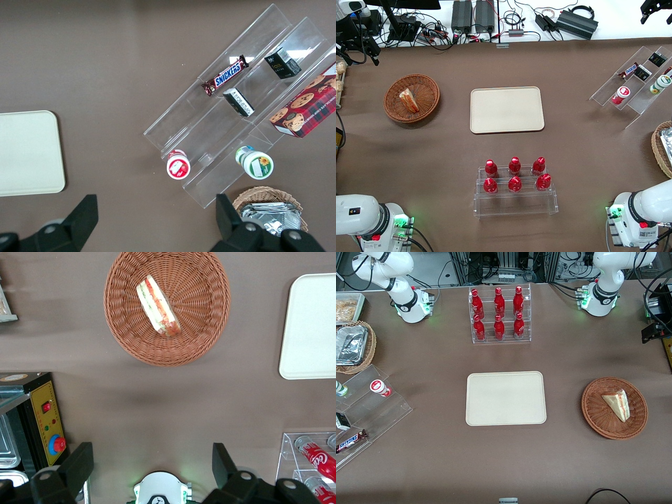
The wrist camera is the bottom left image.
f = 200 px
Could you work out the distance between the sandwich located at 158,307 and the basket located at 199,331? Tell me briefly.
It comes to 14.1 cm.
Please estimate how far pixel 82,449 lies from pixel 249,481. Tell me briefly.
I get 10.3 cm.
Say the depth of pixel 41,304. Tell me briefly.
52.9 cm or so.
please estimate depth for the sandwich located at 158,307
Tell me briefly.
Roughly 43.0 cm.
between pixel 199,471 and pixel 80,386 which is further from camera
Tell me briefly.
Pixel 199,471 is more distant.
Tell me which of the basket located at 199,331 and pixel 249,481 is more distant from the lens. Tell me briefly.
The basket located at 199,331, by depth.
